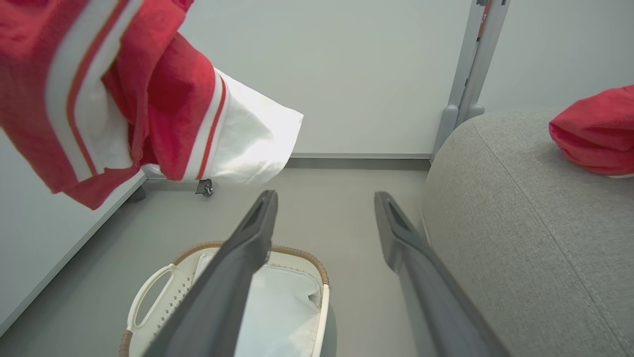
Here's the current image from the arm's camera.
> What's the difference between how far the point at (216, 197) is and how far the point at (540, 76) is from the camera? Round it.
approx. 0.22 metres
> What's the spatial distance between the point at (344, 20) and the point at (164, 72)? Round it.
approx. 0.53 metres
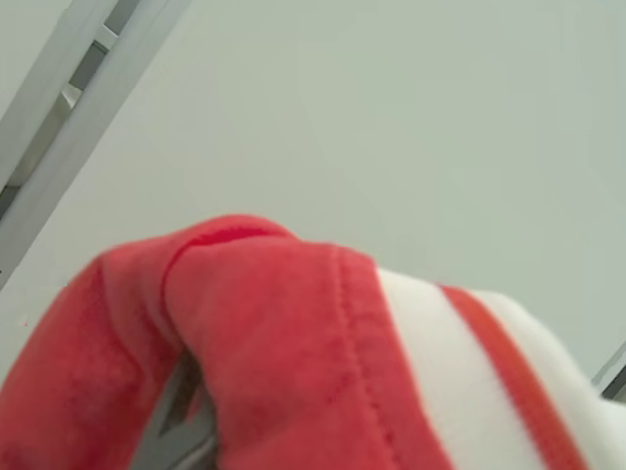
> What's the difference between how far the point at (243, 139) is and how far the point at (6, 48) is from the camera? Round it.
approx. 0.14 metres
> What's the spatial distance between the point at (425, 67) and the point at (6, 48)? Round it.
approx. 0.45 metres
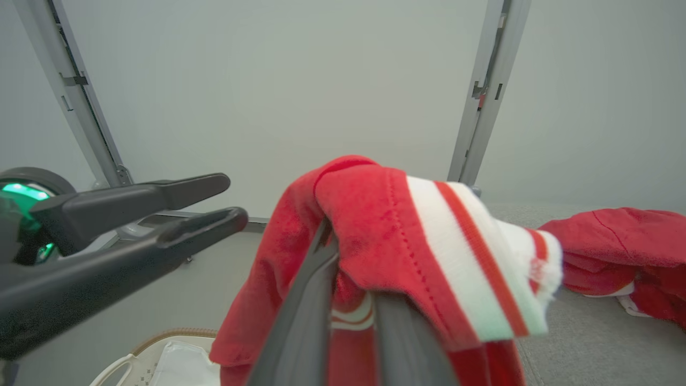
> What's the spatial distance between the point at (184, 164) and the point at (467, 45)? Round it.
approx. 0.77 metres
